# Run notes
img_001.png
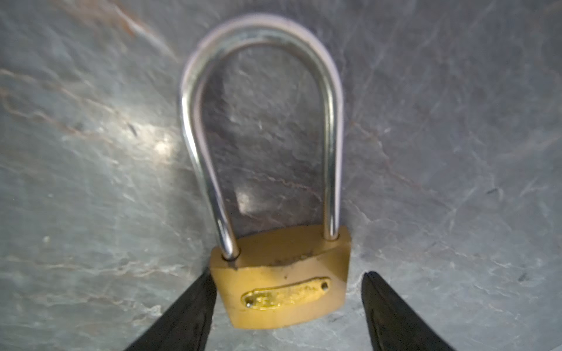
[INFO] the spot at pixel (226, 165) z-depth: 7 cm
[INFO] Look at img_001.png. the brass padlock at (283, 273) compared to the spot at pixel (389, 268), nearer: The brass padlock at (283, 273)
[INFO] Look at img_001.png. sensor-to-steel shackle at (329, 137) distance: 7 cm
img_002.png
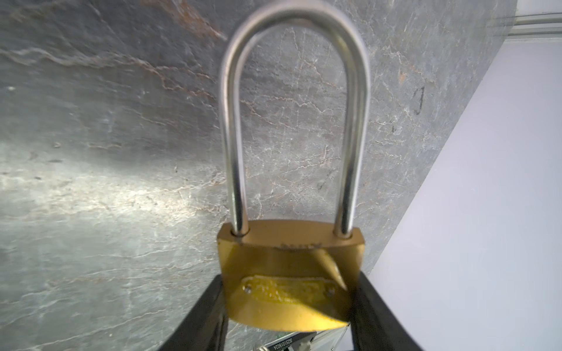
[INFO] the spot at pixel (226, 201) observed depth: 16 cm
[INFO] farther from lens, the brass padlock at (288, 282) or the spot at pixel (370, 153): The spot at pixel (370, 153)
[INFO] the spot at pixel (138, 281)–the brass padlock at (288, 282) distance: 13 cm
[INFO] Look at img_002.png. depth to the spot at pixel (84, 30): 9 cm
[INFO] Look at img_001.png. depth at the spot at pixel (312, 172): 8 cm
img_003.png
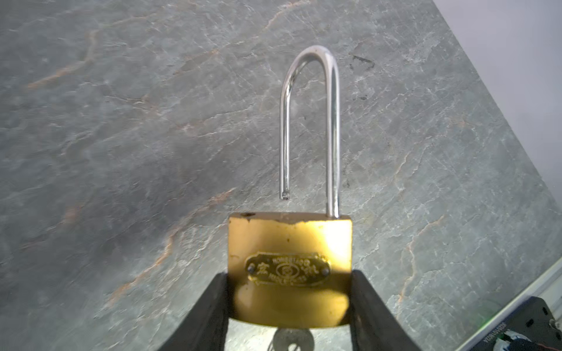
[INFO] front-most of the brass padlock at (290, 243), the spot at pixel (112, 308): The brass padlock at (290, 243)
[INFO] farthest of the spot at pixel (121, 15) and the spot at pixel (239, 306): The spot at pixel (121, 15)
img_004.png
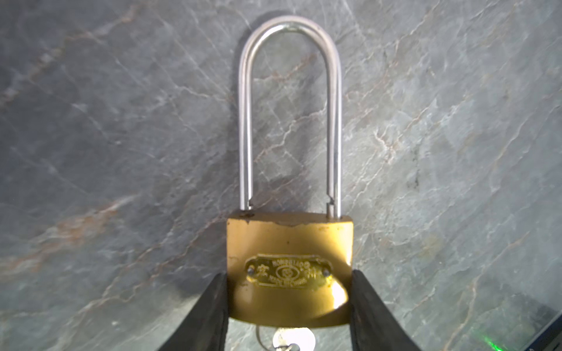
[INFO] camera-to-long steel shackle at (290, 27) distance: 9 cm
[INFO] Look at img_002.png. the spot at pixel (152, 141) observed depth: 12 cm
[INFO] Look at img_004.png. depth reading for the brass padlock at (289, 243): 8 cm
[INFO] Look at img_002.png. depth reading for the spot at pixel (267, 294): 8 cm
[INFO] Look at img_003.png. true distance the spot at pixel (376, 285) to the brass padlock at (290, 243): 24 cm
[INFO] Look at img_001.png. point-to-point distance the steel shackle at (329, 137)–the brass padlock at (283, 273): 5 cm
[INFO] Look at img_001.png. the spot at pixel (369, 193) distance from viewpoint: 9 cm
